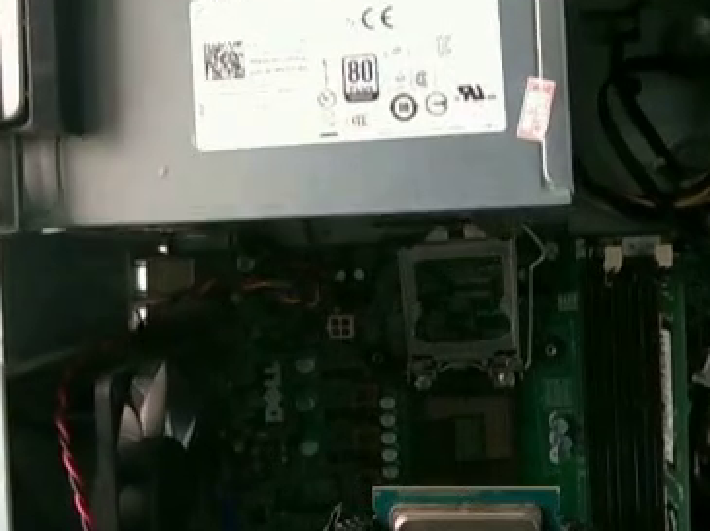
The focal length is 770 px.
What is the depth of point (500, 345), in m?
0.329
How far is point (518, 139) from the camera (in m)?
0.194
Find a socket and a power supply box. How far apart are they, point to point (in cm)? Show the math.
Socket: at (461, 436), depth ≈ 33.4 cm
Power supply box: at (308, 59), depth ≈ 19.4 cm
Offset in the image plane ≈ 13.8 cm
Depth offset = 33.4 - 19.4 = 14.0 cm
Straight-line distance = √(offset in the image plane² + depth offset²) = √(13.8² + 14.0²) = 19.7 cm
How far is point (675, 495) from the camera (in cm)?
30.8
